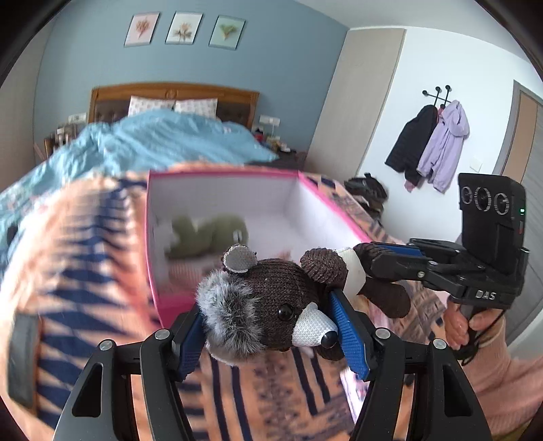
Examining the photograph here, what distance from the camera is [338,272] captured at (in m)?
0.11

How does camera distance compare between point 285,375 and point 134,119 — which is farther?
point 134,119

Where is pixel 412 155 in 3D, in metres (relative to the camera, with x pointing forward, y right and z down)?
(1.229, 1.047, -0.631)

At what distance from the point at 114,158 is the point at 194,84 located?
1408mm

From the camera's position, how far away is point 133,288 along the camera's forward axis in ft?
0.78

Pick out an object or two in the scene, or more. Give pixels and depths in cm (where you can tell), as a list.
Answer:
- knitted brown raccoon toy (267, 301): 9.4 cm
- orange-and-navy patterned blanket (85, 305)

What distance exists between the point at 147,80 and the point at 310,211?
217.6 centimetres

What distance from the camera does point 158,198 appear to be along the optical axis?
0.983 ft

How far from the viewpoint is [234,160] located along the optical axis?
102.8 cm

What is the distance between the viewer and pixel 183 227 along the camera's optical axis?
0.824 feet

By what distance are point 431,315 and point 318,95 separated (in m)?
2.54

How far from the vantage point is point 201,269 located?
26.8 centimetres

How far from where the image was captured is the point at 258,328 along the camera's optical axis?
0.09m

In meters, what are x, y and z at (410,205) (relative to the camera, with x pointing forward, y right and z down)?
(1.425, 1.114, -0.273)

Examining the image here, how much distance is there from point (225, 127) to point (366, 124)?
4.369 ft

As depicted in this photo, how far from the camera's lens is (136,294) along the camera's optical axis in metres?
0.23

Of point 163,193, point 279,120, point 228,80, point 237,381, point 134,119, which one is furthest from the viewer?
point 279,120

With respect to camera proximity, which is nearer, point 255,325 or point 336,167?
point 255,325
